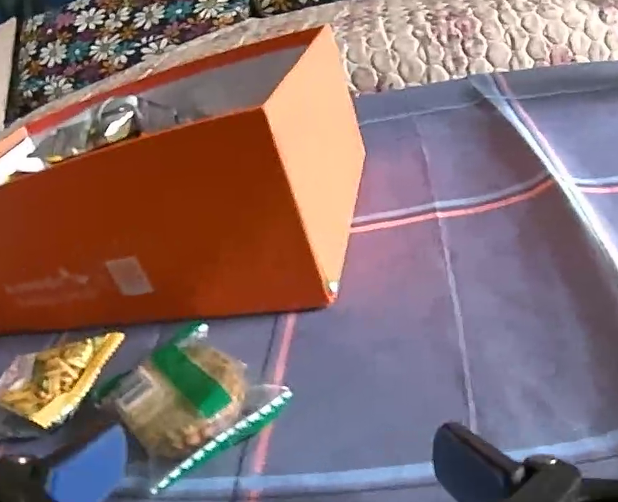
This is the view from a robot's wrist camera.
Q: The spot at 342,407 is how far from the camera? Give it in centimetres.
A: 20.0 cm
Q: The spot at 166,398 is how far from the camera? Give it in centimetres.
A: 20.1 cm
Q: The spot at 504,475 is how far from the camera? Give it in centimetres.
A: 9.2 cm
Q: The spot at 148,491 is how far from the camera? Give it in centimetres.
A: 18.6 cm
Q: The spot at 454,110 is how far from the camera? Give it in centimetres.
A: 42.0 cm
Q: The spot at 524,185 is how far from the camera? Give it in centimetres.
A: 29.1 cm
